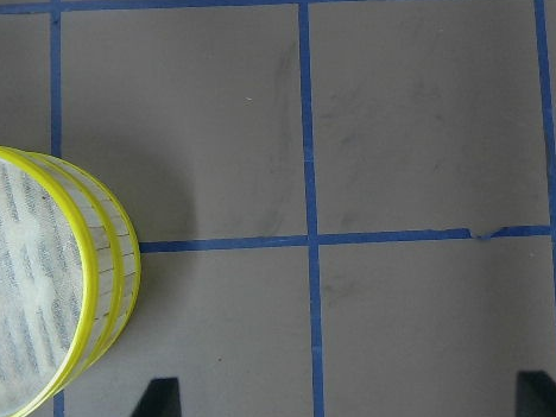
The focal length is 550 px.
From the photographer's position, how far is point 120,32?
53.0cm

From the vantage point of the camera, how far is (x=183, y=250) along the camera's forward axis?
1.735 feet

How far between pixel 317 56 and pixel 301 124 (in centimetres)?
6.8

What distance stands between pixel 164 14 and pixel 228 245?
0.230 metres

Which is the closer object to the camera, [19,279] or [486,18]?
[19,279]

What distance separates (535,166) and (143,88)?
15.10 inches

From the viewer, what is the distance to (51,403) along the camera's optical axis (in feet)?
1.747

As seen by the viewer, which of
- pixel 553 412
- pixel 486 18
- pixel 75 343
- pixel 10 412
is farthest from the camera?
pixel 486 18

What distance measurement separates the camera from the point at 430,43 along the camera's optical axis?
52.2cm

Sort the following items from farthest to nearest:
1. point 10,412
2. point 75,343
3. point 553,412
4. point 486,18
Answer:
point 486,18, point 10,412, point 75,343, point 553,412

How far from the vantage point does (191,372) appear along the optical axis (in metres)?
0.529

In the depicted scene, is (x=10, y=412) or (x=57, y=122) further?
(x=57, y=122)

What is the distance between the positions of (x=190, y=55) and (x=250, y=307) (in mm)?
247

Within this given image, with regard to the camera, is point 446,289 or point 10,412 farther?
point 446,289

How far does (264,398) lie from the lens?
0.527 m

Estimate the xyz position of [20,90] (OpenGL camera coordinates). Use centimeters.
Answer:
(-24.5, 11.2, -53.3)

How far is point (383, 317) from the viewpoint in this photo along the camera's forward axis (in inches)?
20.63

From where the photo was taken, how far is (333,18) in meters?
0.524

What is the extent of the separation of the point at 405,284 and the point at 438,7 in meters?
0.269

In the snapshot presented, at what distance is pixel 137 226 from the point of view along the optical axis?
53.2 cm

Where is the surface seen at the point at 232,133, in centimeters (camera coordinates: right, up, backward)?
(-4.4, 7.2, -52.7)

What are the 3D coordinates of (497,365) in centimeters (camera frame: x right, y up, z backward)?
(20.8, -14.9, -52.2)

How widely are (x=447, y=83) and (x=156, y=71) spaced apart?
0.918ft
